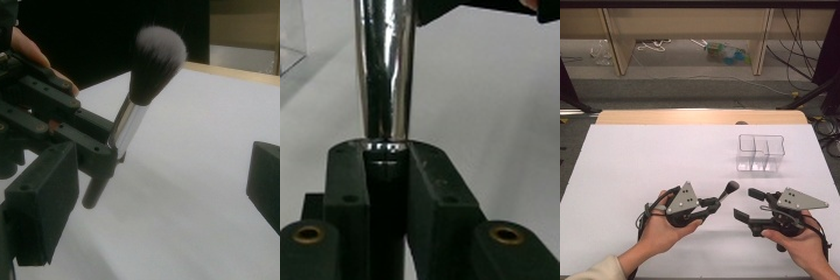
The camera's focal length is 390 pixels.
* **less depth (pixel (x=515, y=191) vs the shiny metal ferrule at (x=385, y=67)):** The shiny metal ferrule at (x=385, y=67).
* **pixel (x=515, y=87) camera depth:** 33.7 cm.
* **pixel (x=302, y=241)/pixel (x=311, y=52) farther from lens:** Pixel (x=311, y=52).
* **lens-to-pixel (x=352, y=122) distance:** 28.1 cm.
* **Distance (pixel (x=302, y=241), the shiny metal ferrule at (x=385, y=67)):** 4.0 cm.
